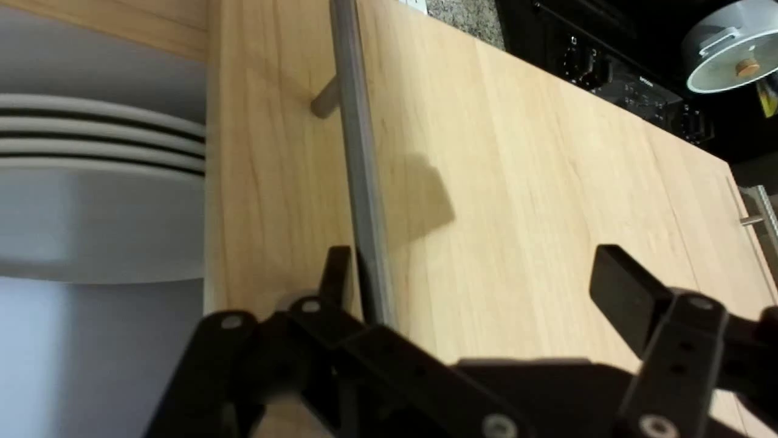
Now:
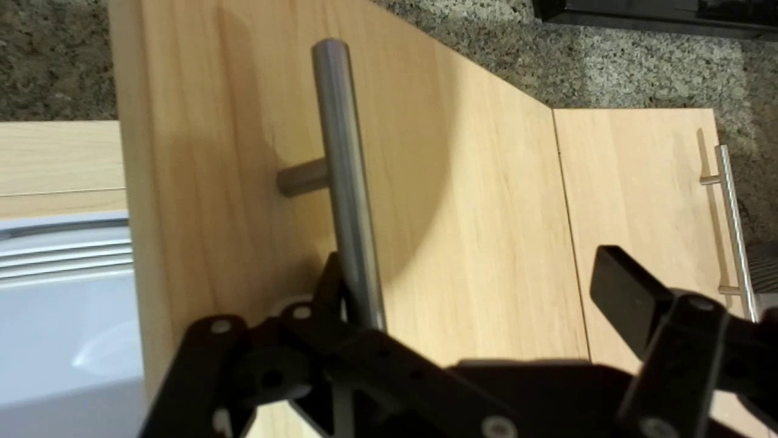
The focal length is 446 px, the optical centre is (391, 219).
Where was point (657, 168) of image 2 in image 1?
[716, 202]
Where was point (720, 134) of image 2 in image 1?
hidden
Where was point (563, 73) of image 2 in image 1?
hidden
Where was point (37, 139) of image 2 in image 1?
out of view
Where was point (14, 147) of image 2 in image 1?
out of view
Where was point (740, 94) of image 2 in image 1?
hidden
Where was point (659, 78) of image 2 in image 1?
hidden
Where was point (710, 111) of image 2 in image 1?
[728, 166]
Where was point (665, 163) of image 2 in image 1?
[719, 199]
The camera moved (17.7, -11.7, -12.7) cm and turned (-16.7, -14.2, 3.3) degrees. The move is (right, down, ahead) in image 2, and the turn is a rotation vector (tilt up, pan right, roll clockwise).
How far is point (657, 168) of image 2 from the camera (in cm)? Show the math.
Same point in image 1: (716, 202)
Lens distortion: small
With the camera's turn undone = (716, 202) rotated by (16.7, 14.2, -3.3) degrees = (959, 11)
Shift in x = 959 - 657 = 302 px
Pixels from centre = 959 - 391 = 568 px
Depth = (focal length · move right - pixels from centre · move ahead) / shift = (446 · 17.7 - 568 · (-12.7)) / 302 = (7894.2 - (-7213.6)) / 302 = 15107.8 / 302 = 50.0 cm
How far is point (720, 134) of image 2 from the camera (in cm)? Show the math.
Same point in image 1: hidden, so can't triangulate
Estimated depth ≈ 103.4 cm
